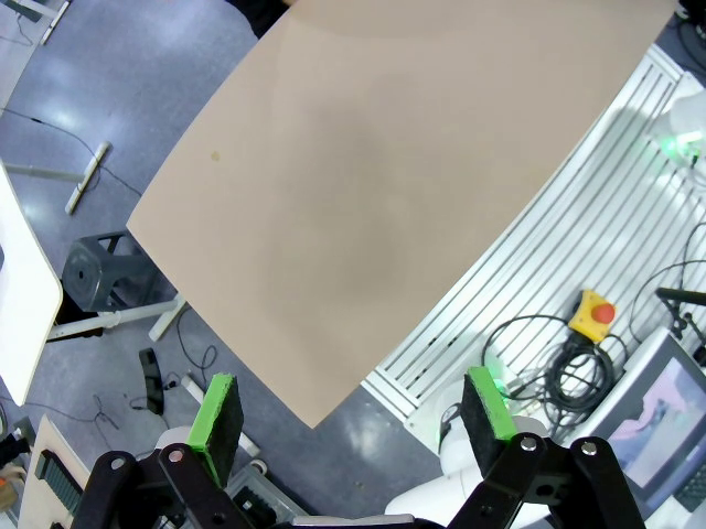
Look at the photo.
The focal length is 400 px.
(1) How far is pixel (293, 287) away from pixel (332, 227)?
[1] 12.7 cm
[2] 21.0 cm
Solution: [1]
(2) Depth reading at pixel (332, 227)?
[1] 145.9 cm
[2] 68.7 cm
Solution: [2]
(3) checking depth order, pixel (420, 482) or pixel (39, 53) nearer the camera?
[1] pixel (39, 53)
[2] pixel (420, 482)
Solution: [2]
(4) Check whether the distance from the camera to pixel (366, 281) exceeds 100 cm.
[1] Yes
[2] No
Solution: [2]
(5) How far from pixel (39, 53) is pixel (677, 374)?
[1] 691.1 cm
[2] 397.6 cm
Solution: [2]
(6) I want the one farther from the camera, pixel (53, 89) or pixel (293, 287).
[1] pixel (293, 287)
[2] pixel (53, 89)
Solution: [2]
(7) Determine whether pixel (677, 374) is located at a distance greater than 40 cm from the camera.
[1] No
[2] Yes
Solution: [2]
